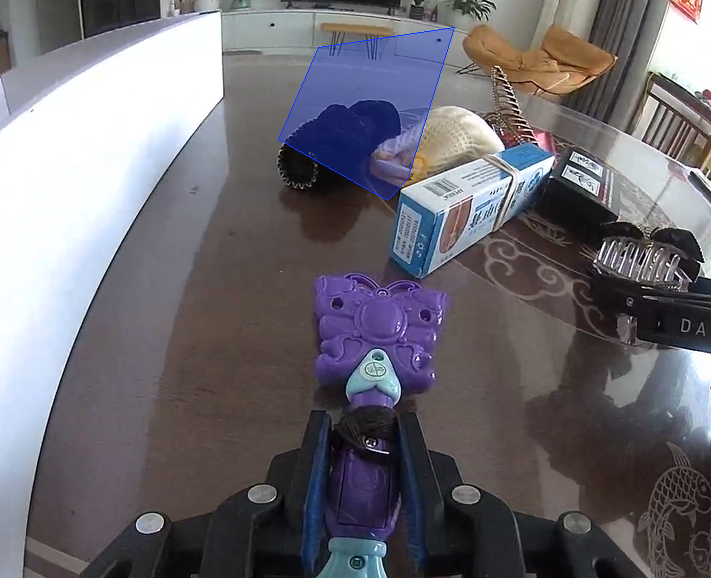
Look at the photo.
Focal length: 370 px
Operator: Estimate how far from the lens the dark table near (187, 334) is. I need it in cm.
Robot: about 15 centimetres
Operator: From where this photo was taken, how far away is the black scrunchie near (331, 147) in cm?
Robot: about 21 centimetres
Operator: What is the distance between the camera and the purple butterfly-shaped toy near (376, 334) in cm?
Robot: about 14 centimetres
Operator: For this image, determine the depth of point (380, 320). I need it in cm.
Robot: about 14 centimetres
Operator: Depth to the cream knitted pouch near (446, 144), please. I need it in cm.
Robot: about 23 centimetres
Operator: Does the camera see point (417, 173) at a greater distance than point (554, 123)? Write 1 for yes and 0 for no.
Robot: 0
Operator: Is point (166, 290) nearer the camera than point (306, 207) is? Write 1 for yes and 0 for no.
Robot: 1
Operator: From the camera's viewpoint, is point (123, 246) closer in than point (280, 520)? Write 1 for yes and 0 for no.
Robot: 0
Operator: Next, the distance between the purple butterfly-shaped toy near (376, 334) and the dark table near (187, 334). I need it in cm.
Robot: about 8 centimetres
